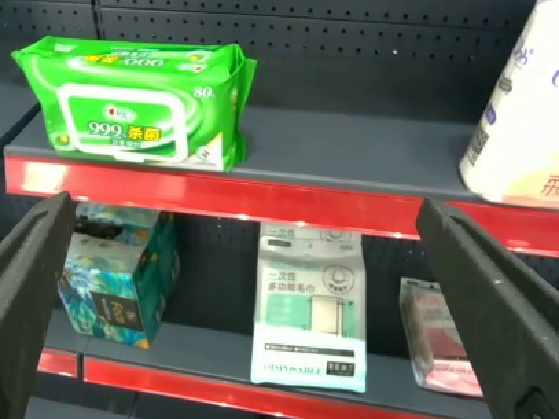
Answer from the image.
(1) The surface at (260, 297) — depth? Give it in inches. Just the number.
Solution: 26.6
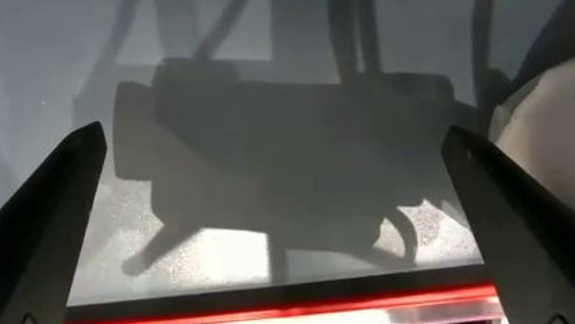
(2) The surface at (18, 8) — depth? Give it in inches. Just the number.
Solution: 5.3
